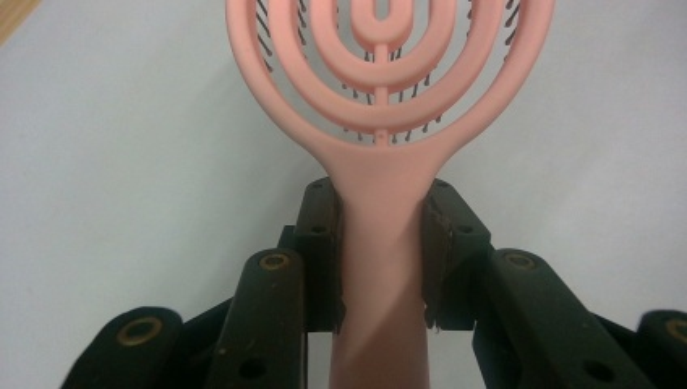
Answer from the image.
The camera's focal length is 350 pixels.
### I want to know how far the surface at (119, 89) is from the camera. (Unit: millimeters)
221 millimeters

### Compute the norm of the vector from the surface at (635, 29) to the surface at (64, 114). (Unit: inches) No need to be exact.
13 inches

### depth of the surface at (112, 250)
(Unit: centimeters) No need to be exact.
20 centimeters

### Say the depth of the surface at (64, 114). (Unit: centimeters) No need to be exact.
23 centimeters

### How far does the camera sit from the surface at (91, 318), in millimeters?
195 millimeters

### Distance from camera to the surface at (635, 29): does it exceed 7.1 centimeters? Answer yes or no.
yes

